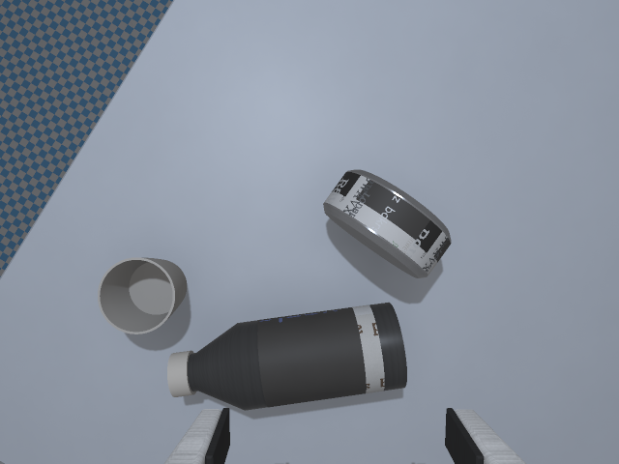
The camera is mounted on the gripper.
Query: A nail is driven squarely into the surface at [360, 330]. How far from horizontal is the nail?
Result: 50 deg
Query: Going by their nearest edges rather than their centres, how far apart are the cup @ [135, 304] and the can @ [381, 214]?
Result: 11.1 cm
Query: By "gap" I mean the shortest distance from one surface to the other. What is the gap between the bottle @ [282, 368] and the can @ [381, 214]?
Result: 2.4 cm
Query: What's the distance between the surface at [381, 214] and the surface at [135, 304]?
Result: 19.7 cm
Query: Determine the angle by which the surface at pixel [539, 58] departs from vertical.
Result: 90 deg
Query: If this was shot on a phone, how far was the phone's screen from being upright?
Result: 88 deg
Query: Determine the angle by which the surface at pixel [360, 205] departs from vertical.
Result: 55 deg
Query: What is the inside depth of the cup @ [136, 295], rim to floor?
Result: 4.0 cm
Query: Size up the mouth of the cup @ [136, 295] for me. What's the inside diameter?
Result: 4.7 cm
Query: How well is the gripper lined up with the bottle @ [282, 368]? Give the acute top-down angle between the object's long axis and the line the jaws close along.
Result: 8 deg
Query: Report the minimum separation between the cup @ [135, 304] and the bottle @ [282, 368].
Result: 2.3 cm
